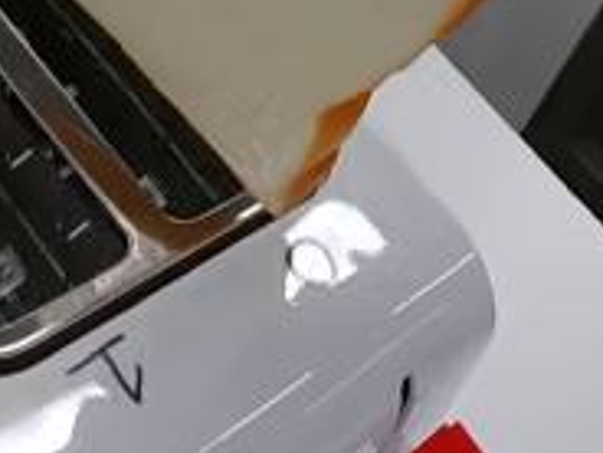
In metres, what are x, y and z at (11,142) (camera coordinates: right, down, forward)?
(-0.075, -0.022, 0.259)

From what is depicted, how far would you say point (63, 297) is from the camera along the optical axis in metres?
0.217

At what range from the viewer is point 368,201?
24.3 cm

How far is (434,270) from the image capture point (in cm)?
24.0

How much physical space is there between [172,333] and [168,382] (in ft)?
0.036

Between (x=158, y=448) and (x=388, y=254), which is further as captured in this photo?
(x=388, y=254)

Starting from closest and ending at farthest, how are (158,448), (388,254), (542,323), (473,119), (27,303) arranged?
1. (158,448)
2. (388,254)
3. (27,303)
4. (542,323)
5. (473,119)

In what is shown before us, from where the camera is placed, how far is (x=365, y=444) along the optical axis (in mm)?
242

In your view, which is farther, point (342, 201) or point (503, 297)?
point (503, 297)

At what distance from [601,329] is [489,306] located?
0.946 ft

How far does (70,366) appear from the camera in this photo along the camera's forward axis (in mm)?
208

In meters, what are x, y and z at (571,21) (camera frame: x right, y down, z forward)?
(0.359, -0.272, 1.309)

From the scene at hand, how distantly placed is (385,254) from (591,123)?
1300mm

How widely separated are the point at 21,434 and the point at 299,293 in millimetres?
66

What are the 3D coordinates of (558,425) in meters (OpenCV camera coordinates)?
(0.123, 0.095, 0.484)

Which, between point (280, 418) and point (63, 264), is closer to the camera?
point (280, 418)

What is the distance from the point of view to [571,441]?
48.0 centimetres

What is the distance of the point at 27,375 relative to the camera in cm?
20.6

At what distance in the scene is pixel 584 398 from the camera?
1.617 feet

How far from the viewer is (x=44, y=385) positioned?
0.674 feet

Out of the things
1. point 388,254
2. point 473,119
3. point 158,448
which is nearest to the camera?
point 158,448

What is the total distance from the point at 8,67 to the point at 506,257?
1.109 feet
